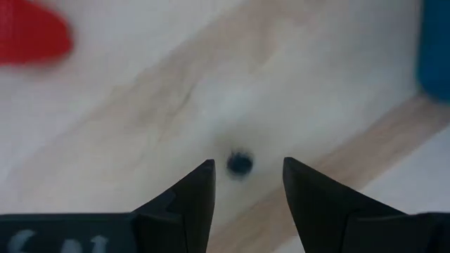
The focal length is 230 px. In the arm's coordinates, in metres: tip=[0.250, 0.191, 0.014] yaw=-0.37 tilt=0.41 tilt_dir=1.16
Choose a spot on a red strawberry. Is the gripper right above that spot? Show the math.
Red strawberry: pixel (35, 37)
Going straight down, the gripper lands at: (244, 164)
Error right in the image ≈ -0.104 m
Error up in the image ≈ 0.065 m
Image right, in the arm's axes = (cos(yaw), sin(yaw)) = (cos(-0.37), sin(-0.37)) = (0.932, -0.362)
Image up, in the arm's axes = (-sin(yaw), cos(yaw)) = (0.362, 0.932)
Move = error right × image right + error up × image up = -0.104 × (0.932, -0.362) + 0.065 × (0.362, 0.932) = (-0.073, 0.098) m
Goal = tip + move = (0.250, 0.191) + (-0.073, 0.098) = (0.177, 0.289) m
Length of the move = √((-0.073)² + 0.098²) = 0.122 m
Lined up (within 0.02 m)? 0.122 ≥ 0.02, so no
